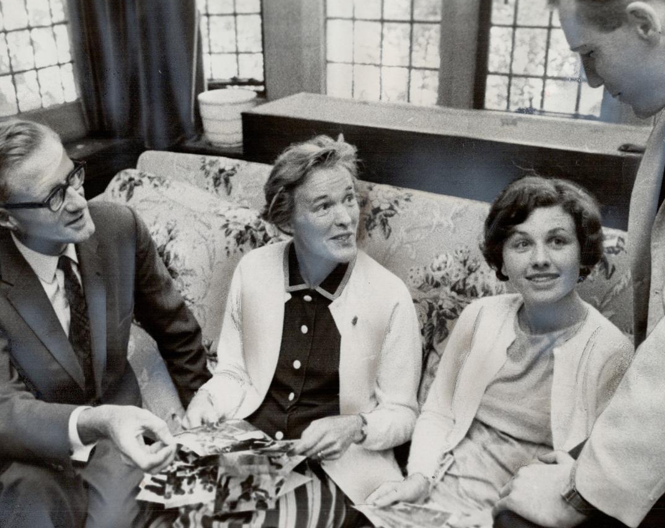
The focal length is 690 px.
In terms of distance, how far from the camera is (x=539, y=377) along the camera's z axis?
57.0 inches

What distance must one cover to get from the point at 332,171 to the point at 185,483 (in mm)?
769

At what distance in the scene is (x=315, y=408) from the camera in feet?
5.18

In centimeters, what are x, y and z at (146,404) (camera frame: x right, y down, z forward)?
(-44, 34, 162)

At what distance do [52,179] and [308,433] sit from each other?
2.60 ft

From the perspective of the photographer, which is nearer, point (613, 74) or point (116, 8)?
point (613, 74)

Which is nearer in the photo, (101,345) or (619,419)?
(619,419)

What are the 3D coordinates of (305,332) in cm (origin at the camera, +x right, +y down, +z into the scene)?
(-6, 16, 160)

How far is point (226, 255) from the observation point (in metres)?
1.77

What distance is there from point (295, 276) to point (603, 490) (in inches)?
31.3

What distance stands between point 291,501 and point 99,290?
2.11 feet

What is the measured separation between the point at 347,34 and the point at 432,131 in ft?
0.98

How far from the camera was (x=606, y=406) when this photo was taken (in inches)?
54.7

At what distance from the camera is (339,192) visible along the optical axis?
5.11 feet

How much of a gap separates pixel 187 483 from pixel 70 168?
29.0 inches

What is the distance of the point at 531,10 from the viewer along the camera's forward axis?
146 cm

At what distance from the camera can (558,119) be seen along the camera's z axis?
5.05ft

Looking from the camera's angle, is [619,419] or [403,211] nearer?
[619,419]

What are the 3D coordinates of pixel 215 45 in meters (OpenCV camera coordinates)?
(-0.29, -0.53, 1.69)

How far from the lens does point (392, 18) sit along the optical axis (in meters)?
1.57

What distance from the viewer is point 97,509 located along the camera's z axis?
1.50 m
